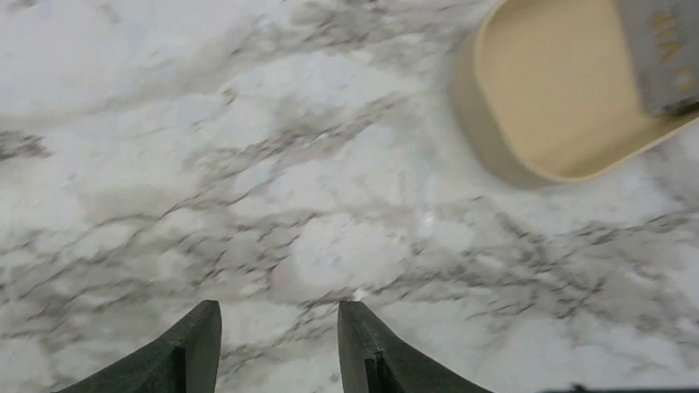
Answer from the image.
The side of the image the beige dish seen at (557, 124) must move toward to reach the silvery-white VIP credit card seen at (692, 22) is the right.
In this shot, the vertical image direction of the silvery-white VIP credit card seen at (692, 22) with respect to the beige dish seen at (557, 124) is up.
